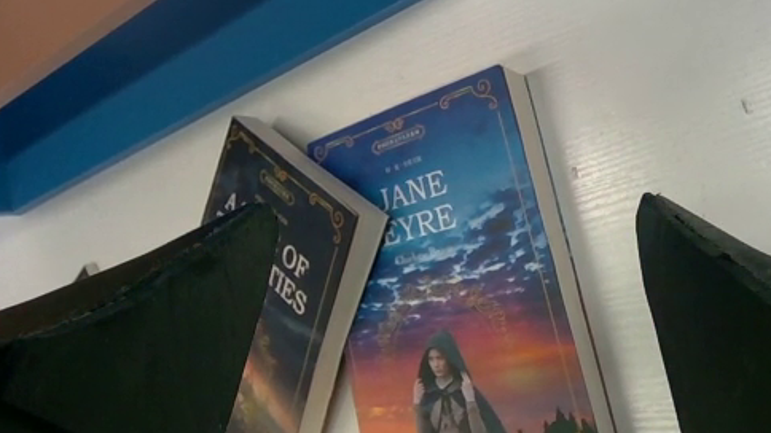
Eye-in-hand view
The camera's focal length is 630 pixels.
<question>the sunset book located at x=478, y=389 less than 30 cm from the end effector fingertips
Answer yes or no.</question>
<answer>yes</answer>
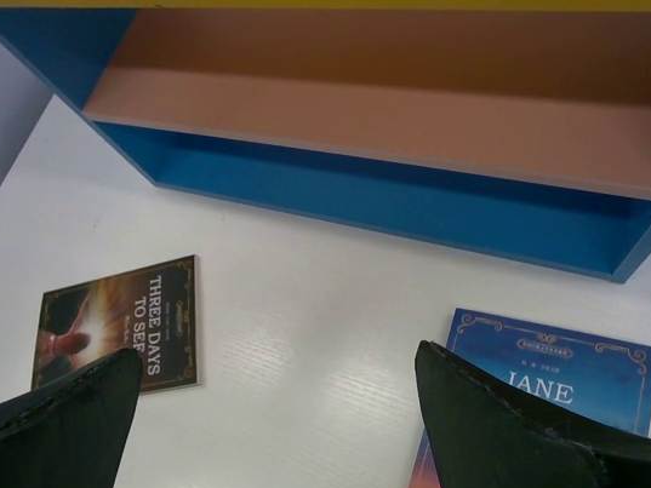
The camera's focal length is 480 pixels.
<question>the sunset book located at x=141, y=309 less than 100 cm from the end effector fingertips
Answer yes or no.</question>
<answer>yes</answer>
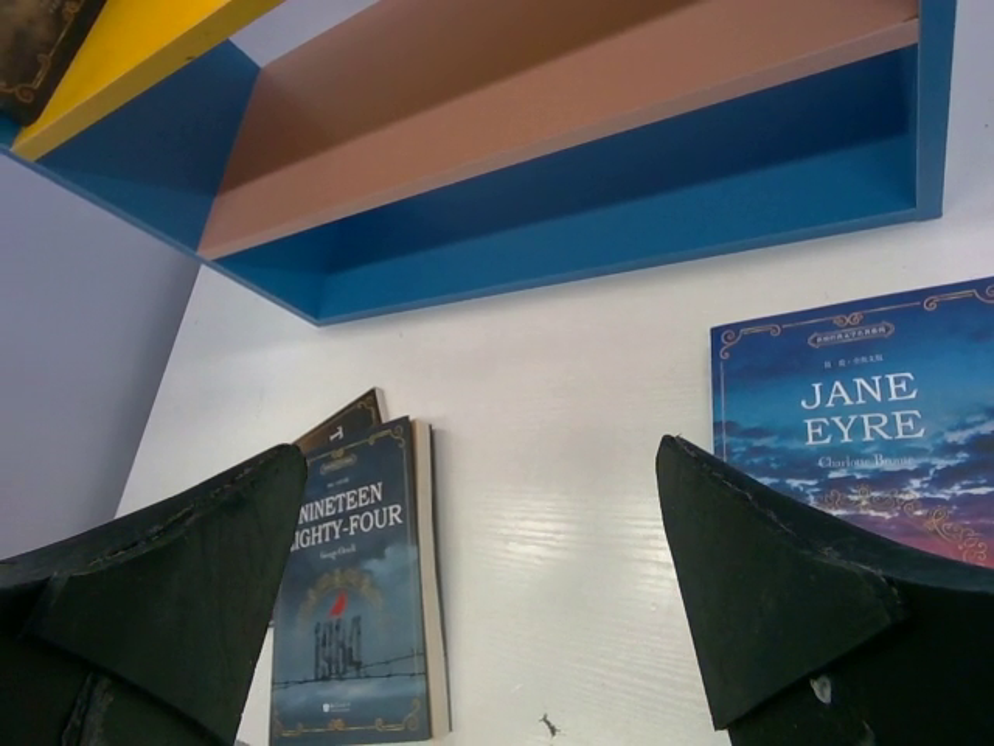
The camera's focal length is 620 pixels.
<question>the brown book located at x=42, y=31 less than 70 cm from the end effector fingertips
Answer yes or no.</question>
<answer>yes</answer>
